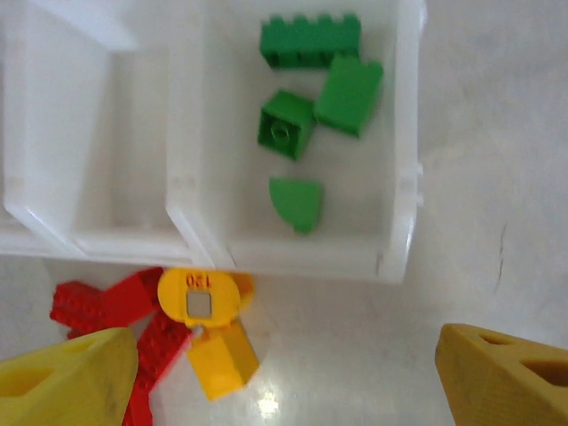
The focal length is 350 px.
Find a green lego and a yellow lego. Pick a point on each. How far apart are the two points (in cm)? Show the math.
Green lego: pixel (300, 43), depth: about 21.8 cm
Yellow lego: pixel (222, 355), depth: about 23.9 cm
Gap in the image plane: about 21.1 cm
Depth gap = 23.9 - 21.8 = 2.1 cm
Total distance = sqrt(gap in the image plane^2 + depth gap^2) = sqrt(21.1^2 + 2.1^2) = 21.2 cm
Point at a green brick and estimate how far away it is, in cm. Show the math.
Position in the image: (287, 126)
Edge pixels: (275, 150), (296, 95)
Size in pixels = sqrt((296 - 275)^2 + (150 - 95)^2) = 59 px
Real size: about 4.0 cm
Depth = focal length * real size / size in pixels = 350 * 4.0 / 59 = 23.7 cm
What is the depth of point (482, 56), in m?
0.224
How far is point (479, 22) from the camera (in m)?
0.224
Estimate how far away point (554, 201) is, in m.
0.214
